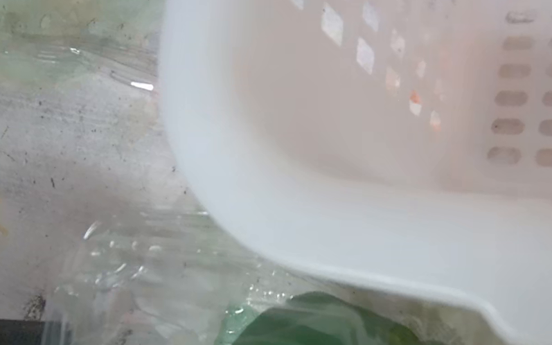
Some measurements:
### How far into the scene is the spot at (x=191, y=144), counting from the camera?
~8.1cm

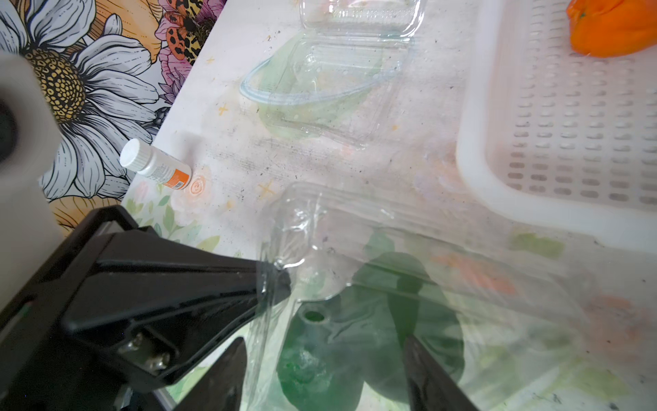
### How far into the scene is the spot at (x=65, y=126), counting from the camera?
~39.5cm

